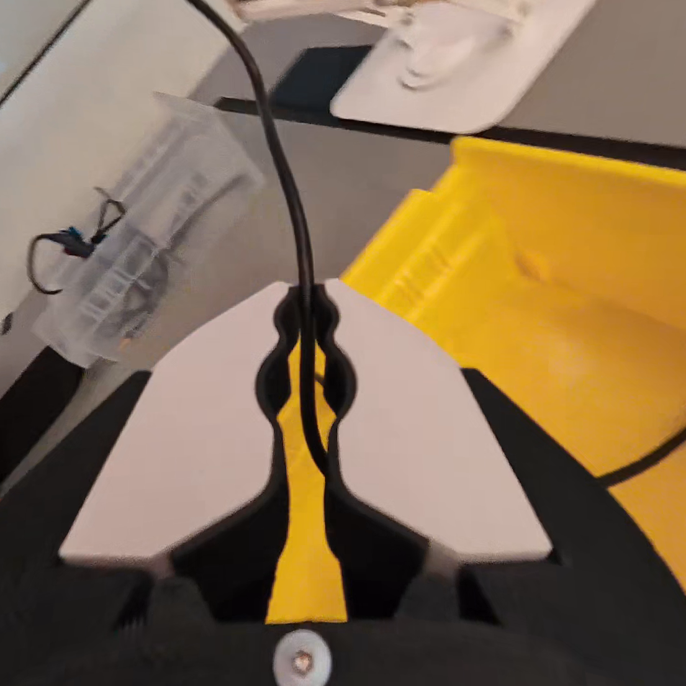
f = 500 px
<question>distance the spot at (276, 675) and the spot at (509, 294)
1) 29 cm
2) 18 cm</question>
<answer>1)</answer>
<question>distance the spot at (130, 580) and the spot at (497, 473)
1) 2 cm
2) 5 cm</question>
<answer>2)</answer>
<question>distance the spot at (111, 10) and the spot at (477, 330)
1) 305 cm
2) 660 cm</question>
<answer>1)</answer>
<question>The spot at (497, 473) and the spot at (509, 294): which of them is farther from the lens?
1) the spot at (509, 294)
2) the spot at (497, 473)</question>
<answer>1)</answer>
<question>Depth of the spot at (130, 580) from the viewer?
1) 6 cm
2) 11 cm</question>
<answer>1)</answer>
